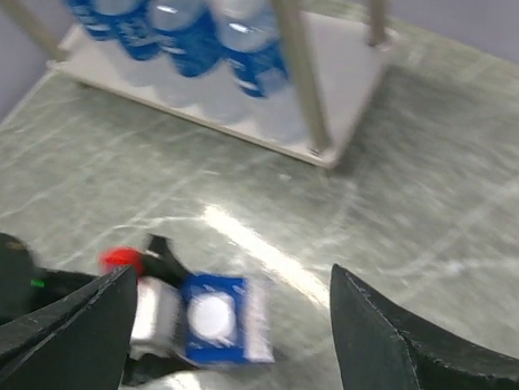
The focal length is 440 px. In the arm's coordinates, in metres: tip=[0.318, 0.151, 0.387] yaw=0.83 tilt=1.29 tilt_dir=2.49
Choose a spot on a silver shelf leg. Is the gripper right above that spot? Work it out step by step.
Silver shelf leg: pixel (291, 29)
Where the gripper would land: (339, 366)
Error right in the image ≈ 0.006 m (measured parallel to the ground, though from here the point appears left of the landing spot)
Error up in the image ≈ 0.226 m
Image right, in the arm's axes = (cos(yaw), sin(yaw)) = (cos(0.83), sin(0.83)) = (0.675, 0.738)
Image up, in the arm's axes = (-sin(yaw), cos(yaw)) = (-0.738, 0.675)
Move = error right × image right + error up × image up = 0.006 × (0.675, 0.738) + 0.226 × (-0.738, 0.675) = (-0.163, 0.157) m
Goal = tip + move = (0.318, 0.151) + (-0.163, 0.157) = (0.155, 0.308) m
Distance to move = √((-0.163)² + 0.157²) = 0.226 m
Lined up (within 0.02 m)? 0.226 ≥ 0.02, so no
